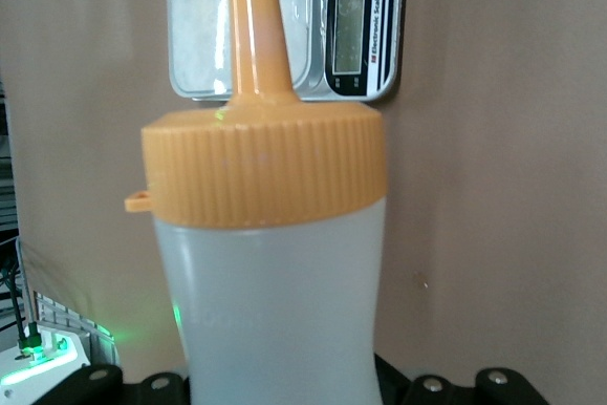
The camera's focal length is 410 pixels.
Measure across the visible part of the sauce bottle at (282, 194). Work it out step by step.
True size ≈ 5.2 cm
Edges: (139, 194), (385, 194)
Size in pixels = 385 - 139 = 246 px
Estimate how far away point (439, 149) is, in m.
0.264
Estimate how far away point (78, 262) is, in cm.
54.7
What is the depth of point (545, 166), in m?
0.232
